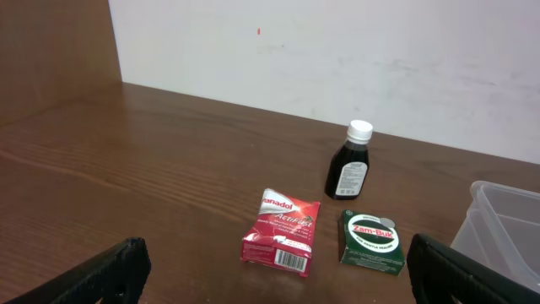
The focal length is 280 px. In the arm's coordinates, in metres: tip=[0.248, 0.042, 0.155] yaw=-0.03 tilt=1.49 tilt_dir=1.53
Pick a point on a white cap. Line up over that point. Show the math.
White cap: pixel (360, 127)
Where the gripper would land: below the picture
Offset right in the picture ≈ 0.115 m
Offset up in the picture ≈ 0.241 m
Picture right, in the arm's axes = (cos(yaw), sin(yaw)) = (cos(-0.03), sin(-0.03)) = (1.000, -0.030)
Picture up, in the arm's axes = (-sin(yaw), cos(yaw)) = (0.030, 1.000)
Move = offset right × picture right + offset up × picture up = 0.115 × (1.000, -0.030) + 0.241 × (0.030, 1.000) = (0.122, 0.238) m
Goal = tip + move = (0.248, 0.042) + (0.122, 0.238) = (0.370, 0.280) m
Length of the move = √(0.122² + 0.238²) = 0.267 m
Already lined up (within 0.02 m)? 0.267 ≥ 0.02, so no
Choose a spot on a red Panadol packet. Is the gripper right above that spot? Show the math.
Red Panadol packet: pixel (278, 240)
Where the gripper would land: below the picture
Offset right in the picture ≈ 0.022 m
Offset up in the picture ≈ 0.121 m
Picture right, in the arm's axes = (cos(yaw), sin(yaw)) = (cos(-0.03), sin(-0.03)) = (1.000, -0.030)
Picture up, in the arm's axes = (-sin(yaw), cos(yaw)) = (0.030, 1.000)
Move = offset right × picture right + offset up × picture up = 0.022 × (1.000, -0.030) + 0.121 × (0.030, 1.000) = (0.026, 0.120) m
Goal = tip + move = (0.248, 0.042) + (0.026, 0.120) = (0.274, 0.162) m
Length of the move = √(0.026² + 0.120²) = 0.123 m
Lined up (within 0.02 m)? 0.123 ≥ 0.02, so no
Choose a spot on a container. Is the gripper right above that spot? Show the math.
Container: pixel (498, 237)
Where the gripper would land: below the picture
Offset right in the picture ≈ 0.188 m
Offset up in the picture ≈ 0.087 m
Picture right, in the arm's axes = (cos(yaw), sin(yaw)) = (cos(-0.03), sin(-0.03)) = (1.000, -0.030)
Picture up, in the arm's axes = (-sin(yaw), cos(yaw)) = (0.030, 1.000)
Move = offset right × picture right + offset up × picture up = 0.188 × (1.000, -0.030) + 0.087 × (0.030, 1.000) = (0.191, 0.081) m
Goal = tip + move = (0.248, 0.042) + (0.191, 0.081) = (0.439, 0.123) m
Length of the move = √(0.191² + 0.081²) = 0.207 m
Lined up (within 0.02 m)? 0.207 ≥ 0.02, so no
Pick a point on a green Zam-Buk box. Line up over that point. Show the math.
Green Zam-Buk box: pixel (369, 246)
Where the gripper would land: below the picture
Offset right in the picture ≈ 0.120 m
Offset up in the picture ≈ 0.132 m
Picture right, in the arm's axes = (cos(yaw), sin(yaw)) = (cos(-0.03), sin(-0.03)) = (1.000, -0.030)
Picture up, in the arm's axes = (-sin(yaw), cos(yaw)) = (0.030, 1.000)
Move = offset right × picture right + offset up × picture up = 0.120 × (1.000, -0.030) + 0.132 × (0.030, 1.000) = (0.124, 0.128) m
Goal = tip + move = (0.248, 0.042) + (0.124, 0.128) = (0.372, 0.170) m
Length of the move = √(0.124² + 0.128²) = 0.178 m
Already lined up (within 0.02 m)? 0.178 ≥ 0.02, so no
